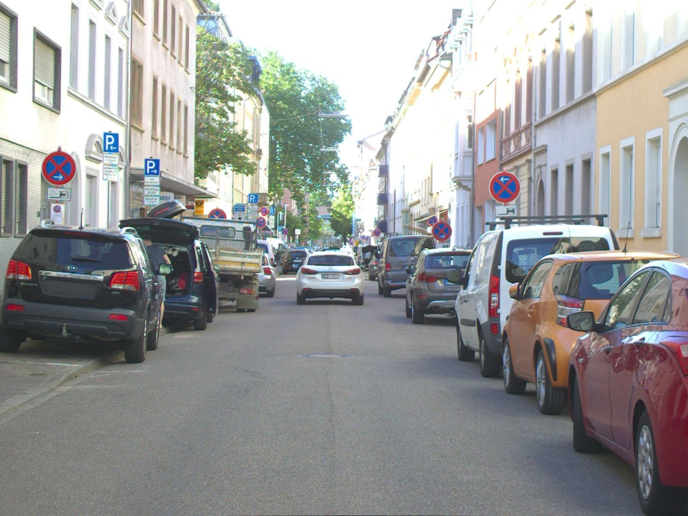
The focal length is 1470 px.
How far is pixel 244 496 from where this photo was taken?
884 cm

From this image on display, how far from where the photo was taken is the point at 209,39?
64.5m

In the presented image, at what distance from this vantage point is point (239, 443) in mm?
11156

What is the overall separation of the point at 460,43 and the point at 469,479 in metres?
69.3

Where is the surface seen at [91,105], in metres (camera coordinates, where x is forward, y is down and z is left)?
(36.03, -3.70, 6.17)

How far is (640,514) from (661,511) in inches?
15.9

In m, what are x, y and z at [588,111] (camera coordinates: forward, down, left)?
(35.03, -3.47, -5.80)

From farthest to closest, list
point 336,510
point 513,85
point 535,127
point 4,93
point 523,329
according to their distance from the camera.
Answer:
point 513,85 > point 535,127 > point 4,93 > point 523,329 > point 336,510

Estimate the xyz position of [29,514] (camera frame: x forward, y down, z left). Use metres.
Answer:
(8.42, 1.46, 1.80)

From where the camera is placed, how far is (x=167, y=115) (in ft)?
169

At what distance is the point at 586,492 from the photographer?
367 inches

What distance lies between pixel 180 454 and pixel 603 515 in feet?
11.2

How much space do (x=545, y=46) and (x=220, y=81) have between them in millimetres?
32973

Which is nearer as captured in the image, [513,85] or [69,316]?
[69,316]

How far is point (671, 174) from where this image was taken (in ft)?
88.2

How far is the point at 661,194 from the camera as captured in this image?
26974 mm

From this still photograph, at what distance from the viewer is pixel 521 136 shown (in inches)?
1864

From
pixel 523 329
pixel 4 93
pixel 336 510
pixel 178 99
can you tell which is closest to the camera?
pixel 336 510

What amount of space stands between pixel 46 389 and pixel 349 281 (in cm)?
2387

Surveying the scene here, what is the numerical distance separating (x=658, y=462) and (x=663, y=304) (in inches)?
44.1

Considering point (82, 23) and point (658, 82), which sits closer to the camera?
point (658, 82)

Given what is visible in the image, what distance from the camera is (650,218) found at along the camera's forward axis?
91.3 ft

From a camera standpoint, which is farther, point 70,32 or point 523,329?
point 70,32
